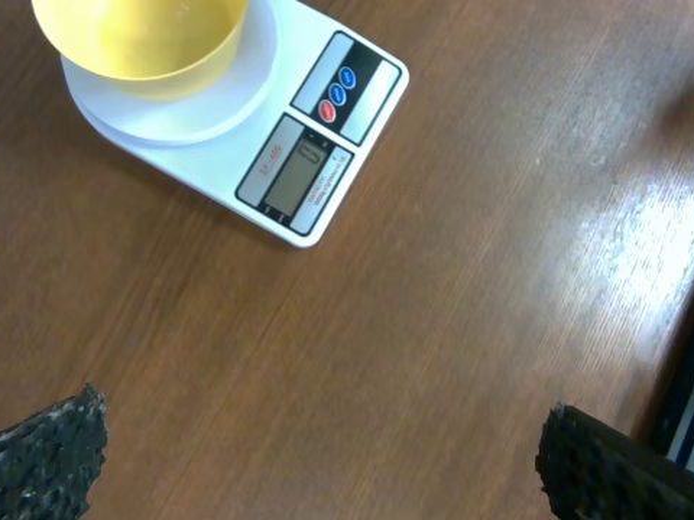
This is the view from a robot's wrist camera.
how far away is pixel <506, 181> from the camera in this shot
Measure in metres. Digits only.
0.343
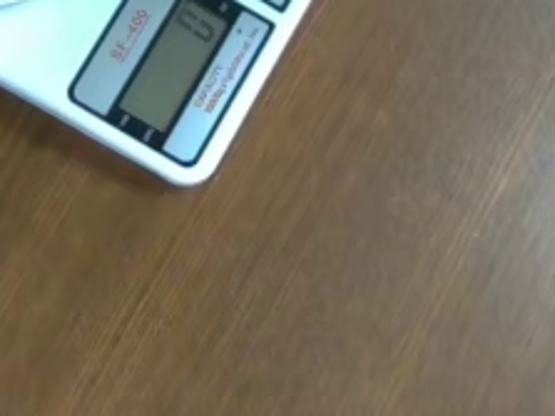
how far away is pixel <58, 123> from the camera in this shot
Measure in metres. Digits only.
0.319
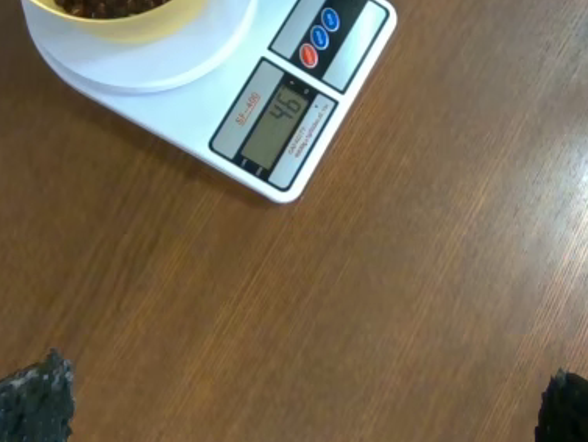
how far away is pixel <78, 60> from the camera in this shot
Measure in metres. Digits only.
0.299
